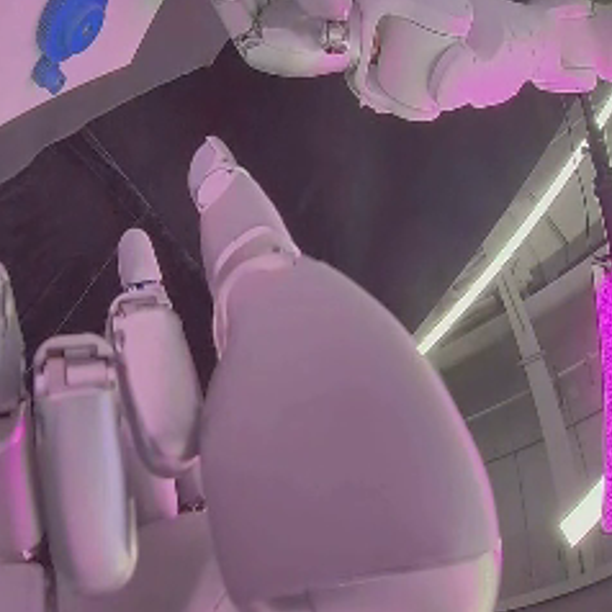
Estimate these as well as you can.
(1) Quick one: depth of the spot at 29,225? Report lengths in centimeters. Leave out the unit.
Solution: 62.2
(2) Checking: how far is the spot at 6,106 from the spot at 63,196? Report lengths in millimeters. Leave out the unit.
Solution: 657
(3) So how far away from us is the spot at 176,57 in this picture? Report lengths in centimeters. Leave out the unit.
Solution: 48.0
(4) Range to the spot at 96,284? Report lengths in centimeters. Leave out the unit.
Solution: 73.1
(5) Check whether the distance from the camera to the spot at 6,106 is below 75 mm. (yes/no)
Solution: No.
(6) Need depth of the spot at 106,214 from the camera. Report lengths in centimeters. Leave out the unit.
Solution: 79.7
